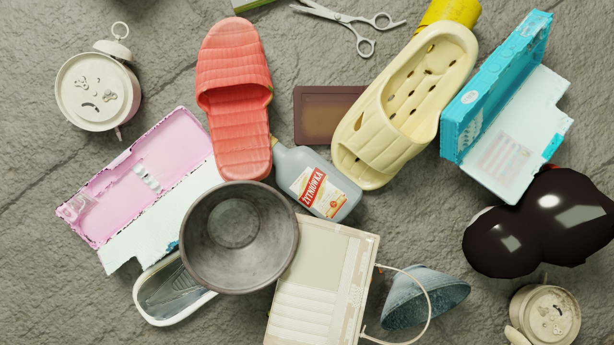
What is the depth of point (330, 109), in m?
0.64
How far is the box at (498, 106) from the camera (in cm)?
60.2
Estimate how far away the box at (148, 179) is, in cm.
62.0
